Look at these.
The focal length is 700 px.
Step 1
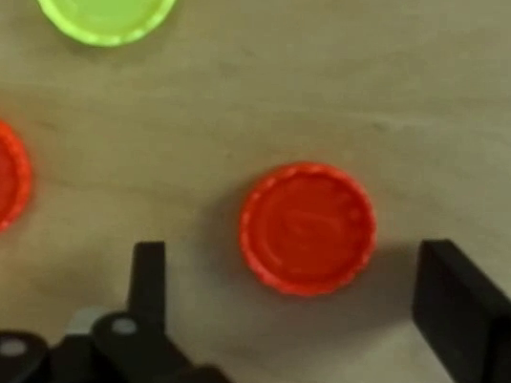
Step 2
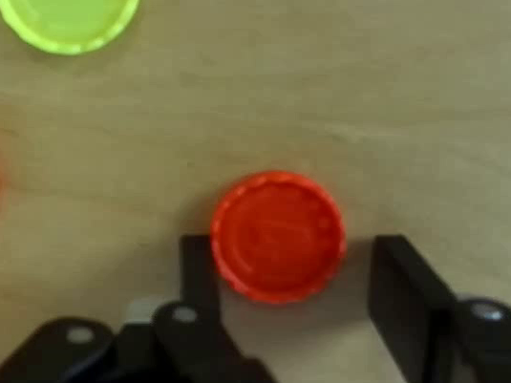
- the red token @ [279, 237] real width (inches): 1.3
